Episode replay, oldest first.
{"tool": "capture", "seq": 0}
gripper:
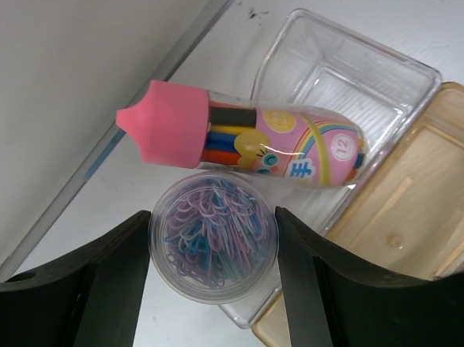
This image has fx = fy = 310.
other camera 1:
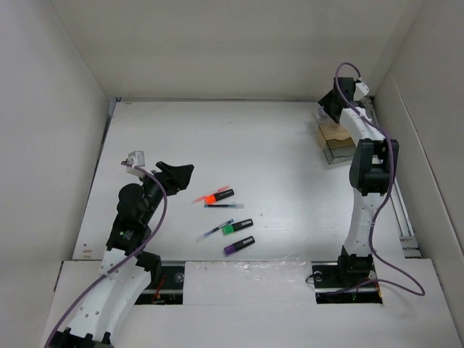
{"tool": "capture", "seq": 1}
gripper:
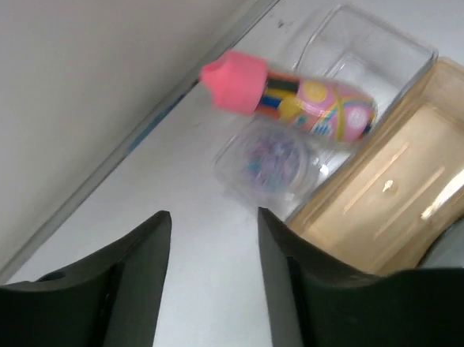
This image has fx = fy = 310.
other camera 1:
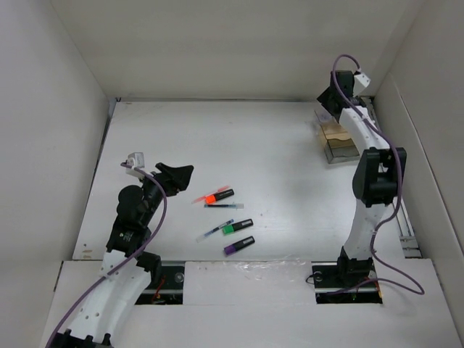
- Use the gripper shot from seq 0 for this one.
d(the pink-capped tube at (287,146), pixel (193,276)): 0.077 m
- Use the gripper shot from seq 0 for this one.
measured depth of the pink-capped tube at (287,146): 0.158 m
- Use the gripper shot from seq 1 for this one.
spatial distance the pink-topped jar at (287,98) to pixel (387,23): 0.137 m
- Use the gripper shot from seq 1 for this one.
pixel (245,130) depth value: 0.316 m
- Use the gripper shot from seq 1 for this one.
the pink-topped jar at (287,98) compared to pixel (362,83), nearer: the pink-topped jar at (287,98)
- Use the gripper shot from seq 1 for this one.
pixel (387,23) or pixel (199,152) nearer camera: pixel (387,23)
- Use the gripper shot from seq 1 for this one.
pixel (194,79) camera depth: 0.345 m
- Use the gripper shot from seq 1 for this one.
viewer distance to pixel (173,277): 0.337 m
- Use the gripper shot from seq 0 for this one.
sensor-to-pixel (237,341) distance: 0.251 m
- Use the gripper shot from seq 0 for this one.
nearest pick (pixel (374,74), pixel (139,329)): pixel (374,74)
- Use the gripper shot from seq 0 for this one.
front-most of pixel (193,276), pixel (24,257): pixel (193,276)
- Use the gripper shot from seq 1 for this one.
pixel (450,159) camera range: 0.248 m
